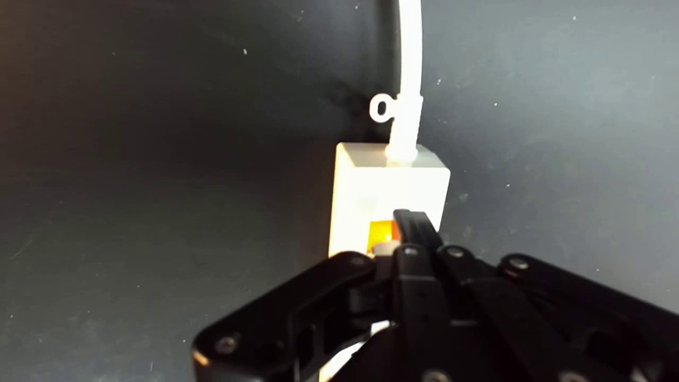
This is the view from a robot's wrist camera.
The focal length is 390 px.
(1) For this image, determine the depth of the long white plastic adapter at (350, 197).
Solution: 18.6 centimeters
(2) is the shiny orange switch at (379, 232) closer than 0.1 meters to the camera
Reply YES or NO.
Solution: NO
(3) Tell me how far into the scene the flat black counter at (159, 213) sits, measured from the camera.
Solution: 21.1 centimeters
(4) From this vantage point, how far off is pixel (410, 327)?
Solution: 8.4 centimeters
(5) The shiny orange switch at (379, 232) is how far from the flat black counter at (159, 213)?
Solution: 11.9 centimeters
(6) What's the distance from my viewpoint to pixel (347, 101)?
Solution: 20.1 centimeters
